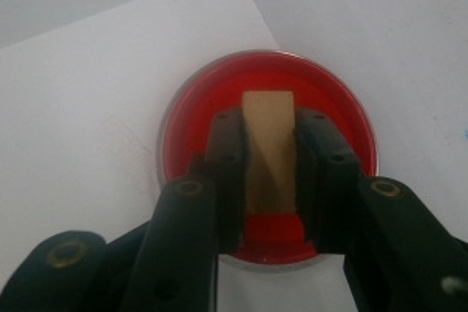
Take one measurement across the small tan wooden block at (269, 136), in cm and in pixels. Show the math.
Physical size: about 3.4 cm
Endpoints: (268, 92), (272, 213)
Size in pixels = sqrt((272 - 268)^2 + (213 - 92)^2) = 121 px
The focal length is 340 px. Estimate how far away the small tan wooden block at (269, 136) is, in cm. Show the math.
Distance = focal length * physical size / size in pixels = 340 * 3.4 / 121 = 9.6 cm
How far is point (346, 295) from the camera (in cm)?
12.0
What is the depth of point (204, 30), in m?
0.143
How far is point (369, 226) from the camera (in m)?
0.064
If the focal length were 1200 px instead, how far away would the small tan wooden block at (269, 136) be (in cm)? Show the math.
Distance = focal length * physical size / size in pixels = 1200 * 3.4 / 121 = 33.7 cm
